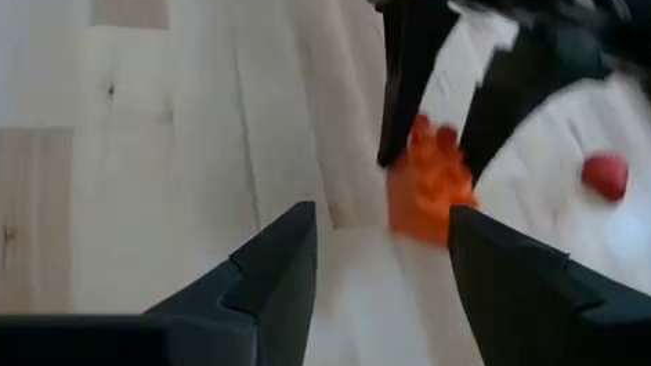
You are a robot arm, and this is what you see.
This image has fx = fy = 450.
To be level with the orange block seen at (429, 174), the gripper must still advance 0.082m.
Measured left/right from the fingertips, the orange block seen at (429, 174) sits 0.025m right.
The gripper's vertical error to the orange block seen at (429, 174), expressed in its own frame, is 0.025m down.
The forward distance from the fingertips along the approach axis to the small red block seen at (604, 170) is 0.247m.
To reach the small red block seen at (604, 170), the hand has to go right.
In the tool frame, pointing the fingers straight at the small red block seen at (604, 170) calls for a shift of 0.205m right and 0.096m down.
